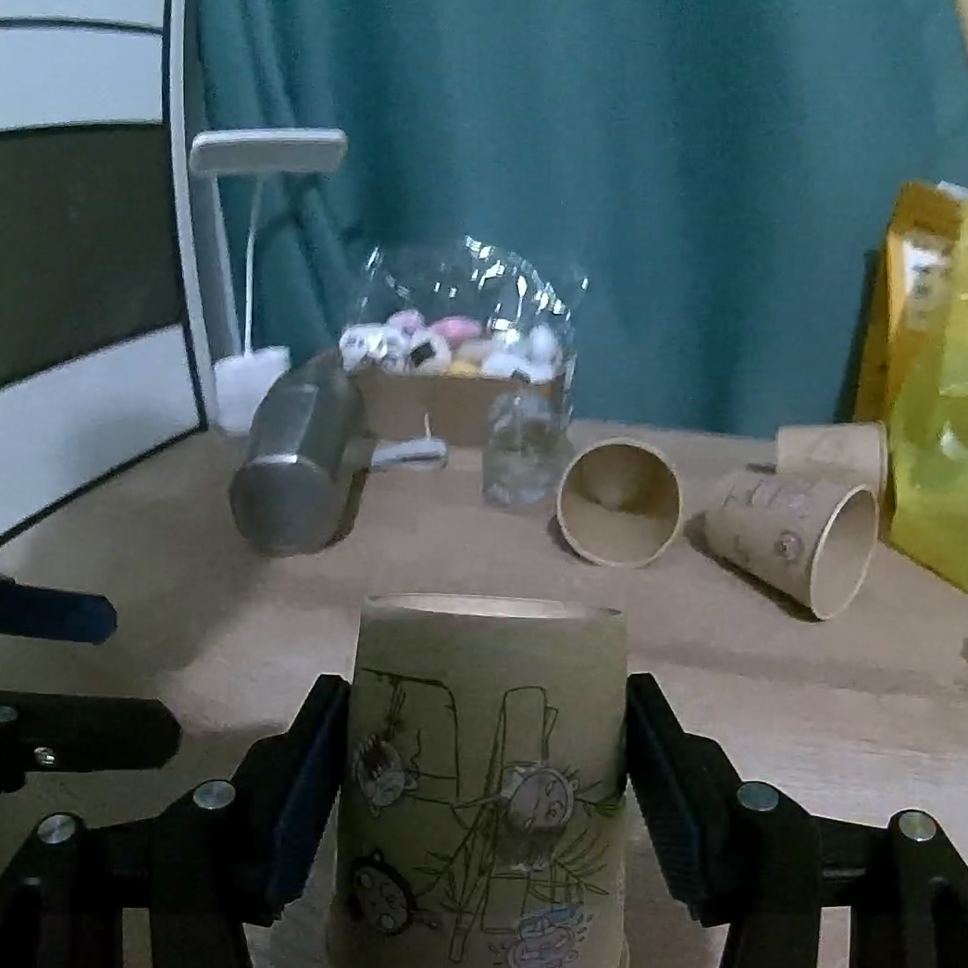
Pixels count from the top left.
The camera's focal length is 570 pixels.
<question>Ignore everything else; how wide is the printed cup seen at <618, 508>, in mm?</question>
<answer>Around 71 mm across.</answer>
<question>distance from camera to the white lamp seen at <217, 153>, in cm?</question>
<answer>38.2 cm.</answer>
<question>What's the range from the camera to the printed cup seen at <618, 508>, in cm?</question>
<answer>35.6 cm.</answer>
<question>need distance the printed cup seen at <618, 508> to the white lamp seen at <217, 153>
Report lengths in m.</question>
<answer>Estimated: 0.462 m.</answer>
